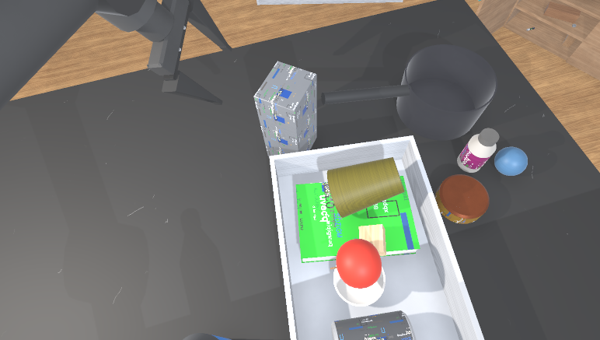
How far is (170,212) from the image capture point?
675 mm

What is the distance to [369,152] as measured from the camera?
2.166 ft

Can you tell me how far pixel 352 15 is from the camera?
2182 millimetres

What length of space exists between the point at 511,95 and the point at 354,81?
1.102ft

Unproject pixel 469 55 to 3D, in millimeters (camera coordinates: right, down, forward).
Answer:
(337, -228, 711)

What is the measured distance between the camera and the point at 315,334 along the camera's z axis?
56.6 cm

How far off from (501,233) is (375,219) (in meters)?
0.227

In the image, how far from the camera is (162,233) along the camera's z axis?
65.6 centimetres

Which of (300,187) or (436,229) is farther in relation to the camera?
(300,187)

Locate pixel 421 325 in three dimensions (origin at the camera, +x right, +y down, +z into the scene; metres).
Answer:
(0.191, 0.243, 0.565)

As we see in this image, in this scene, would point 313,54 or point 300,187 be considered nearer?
point 300,187

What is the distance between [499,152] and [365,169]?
287 millimetres

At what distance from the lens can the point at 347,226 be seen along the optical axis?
61.1 cm

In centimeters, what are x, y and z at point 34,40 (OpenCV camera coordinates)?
(-20.9, -10.2, 28.2)

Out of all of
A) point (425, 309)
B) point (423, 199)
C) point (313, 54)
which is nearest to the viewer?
point (425, 309)

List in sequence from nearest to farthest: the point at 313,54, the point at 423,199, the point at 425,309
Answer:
the point at 425,309 < the point at 423,199 < the point at 313,54

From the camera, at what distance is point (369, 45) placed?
2.790 feet

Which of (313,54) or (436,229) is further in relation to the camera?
(313,54)

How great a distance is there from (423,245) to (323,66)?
45.1 cm

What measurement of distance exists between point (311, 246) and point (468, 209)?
27.7cm

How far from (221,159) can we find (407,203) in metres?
0.368

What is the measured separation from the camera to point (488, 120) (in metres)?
0.738

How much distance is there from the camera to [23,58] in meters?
0.273
